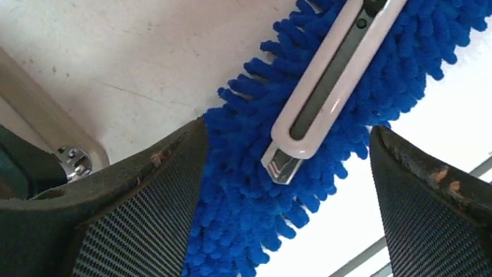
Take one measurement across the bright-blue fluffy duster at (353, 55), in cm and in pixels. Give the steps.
Actual span ~ 9.2 cm
Edges: (296, 5), (412, 107)
Span in pixels = sqrt((412 - 296)**2 + (107 - 5)**2) = 154 px
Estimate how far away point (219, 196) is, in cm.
21.6
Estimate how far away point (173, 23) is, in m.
0.24
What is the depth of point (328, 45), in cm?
20.2
